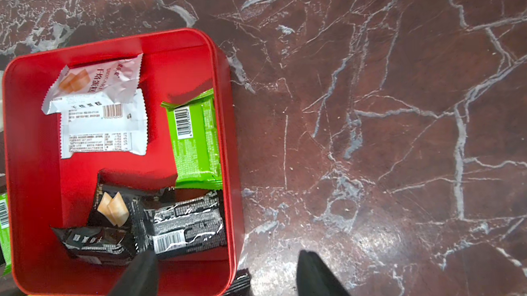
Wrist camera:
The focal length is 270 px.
Input: With the white cookie packet at (103, 127) as the goal, is the required motion of the red box at (185, 67) to the left or to the right in the image?
(A) left
(B) right
Output: A
Input: moving the gripper 28cm forward: do the fingertips end up short of the red box at (185, 67)?
(A) No
(B) Yes
Output: A
Input: To reach the green packet at (190, 117), does the white cookie packet at (103, 127) need to go left or right, judging by the image?
(A) right
(B) left
Output: A
Input: is the green packet at (190, 117) down or up from the red box at (185, 67) in the frame
(A) up
(B) down
Output: B
